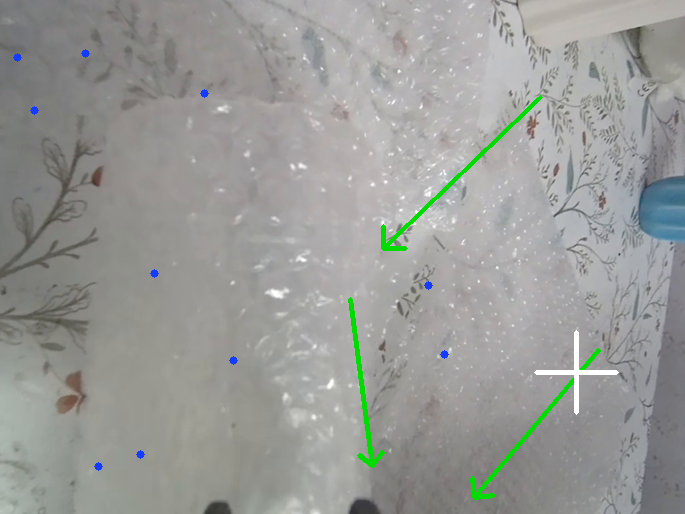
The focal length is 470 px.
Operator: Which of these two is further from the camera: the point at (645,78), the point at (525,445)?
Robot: Of the two, the point at (645,78) and the point at (525,445), the farther is the point at (645,78).
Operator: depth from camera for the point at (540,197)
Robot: The range from the camera to the point at (540,197) is 33.1 centimetres.
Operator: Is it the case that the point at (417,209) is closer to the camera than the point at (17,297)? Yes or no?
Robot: no
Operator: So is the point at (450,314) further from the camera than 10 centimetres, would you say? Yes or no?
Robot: yes
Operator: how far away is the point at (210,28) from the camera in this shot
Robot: Looking through the camera, the point at (210,28) is about 15.4 centimetres away.
